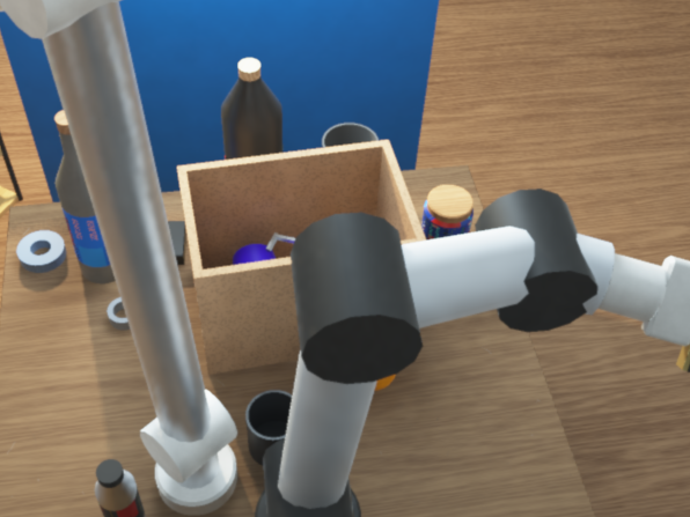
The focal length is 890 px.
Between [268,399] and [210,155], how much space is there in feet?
2.740

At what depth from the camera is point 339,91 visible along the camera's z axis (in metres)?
1.808

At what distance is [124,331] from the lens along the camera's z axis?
1309mm

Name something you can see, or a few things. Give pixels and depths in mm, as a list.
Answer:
- bottle (119,500): 1035 mm
- block (178,239): 1396 mm

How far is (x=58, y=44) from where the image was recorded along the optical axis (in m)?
0.635

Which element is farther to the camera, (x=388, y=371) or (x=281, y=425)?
(x=281, y=425)

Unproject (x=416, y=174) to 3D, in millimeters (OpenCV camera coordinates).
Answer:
(123, -146, 1545)

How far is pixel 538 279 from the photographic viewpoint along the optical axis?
2.798 ft

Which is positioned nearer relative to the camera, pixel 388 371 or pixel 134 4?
pixel 388 371

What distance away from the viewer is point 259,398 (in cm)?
116.1

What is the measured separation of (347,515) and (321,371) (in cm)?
33.1

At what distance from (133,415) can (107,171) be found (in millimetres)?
583

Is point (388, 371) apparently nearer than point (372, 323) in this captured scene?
No

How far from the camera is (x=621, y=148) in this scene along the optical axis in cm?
259.4

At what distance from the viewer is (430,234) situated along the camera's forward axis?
4.321 feet

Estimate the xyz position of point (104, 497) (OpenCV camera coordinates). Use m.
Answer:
(-0.278, 0.278, 1.031)

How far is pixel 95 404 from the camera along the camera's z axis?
123.0 centimetres

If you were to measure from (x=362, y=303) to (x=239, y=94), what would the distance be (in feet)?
2.042
